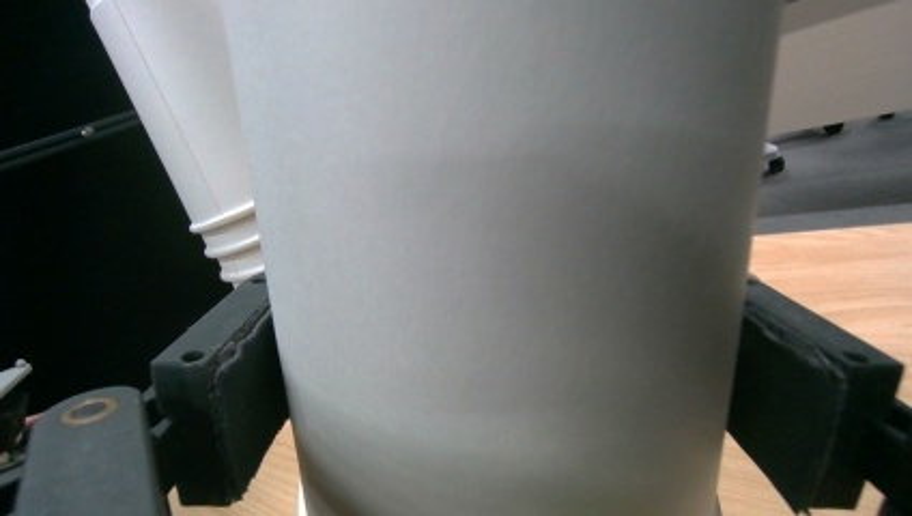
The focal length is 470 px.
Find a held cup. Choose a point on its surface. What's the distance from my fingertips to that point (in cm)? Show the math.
Where the fingertips would meet: at (492, 284), depth ≈ 11.2 cm
Held cup: at (506, 246), depth ≈ 5.2 cm
Ahead = object depth − fingertip depth = 5.2 − 11.2 = -6.0 cm
Right of the fingertips ≈ -0.3 cm
Down from the fingertips ≈ -0.8 cm
Distance = √(ahead² + right² + down²) = √((-6.0)² + (-0.3)² + (-0.8)²) = 6.1 cm
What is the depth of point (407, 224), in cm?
5.2
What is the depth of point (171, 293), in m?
1.315
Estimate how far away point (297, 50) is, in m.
0.051
